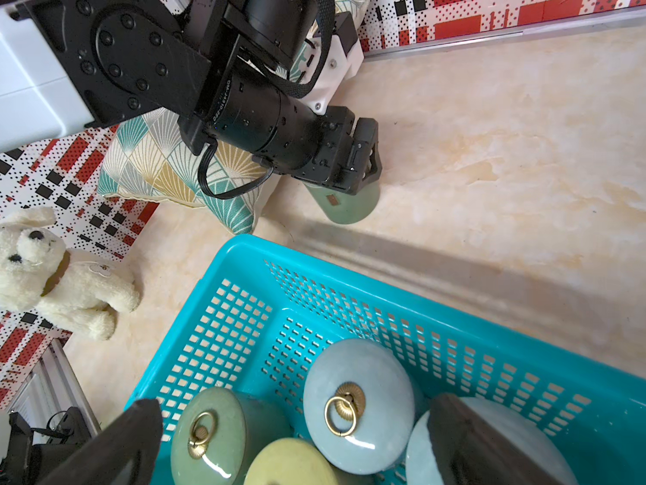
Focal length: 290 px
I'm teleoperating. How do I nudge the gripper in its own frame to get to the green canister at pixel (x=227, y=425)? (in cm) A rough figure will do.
Left 5 cm, down 14 cm, forward 9 cm.

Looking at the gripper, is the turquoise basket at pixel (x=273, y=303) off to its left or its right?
Left.

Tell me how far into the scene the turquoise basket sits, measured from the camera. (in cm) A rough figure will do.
About 37 cm.

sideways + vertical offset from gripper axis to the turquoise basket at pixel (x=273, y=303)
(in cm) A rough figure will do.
Left 2 cm, down 13 cm.

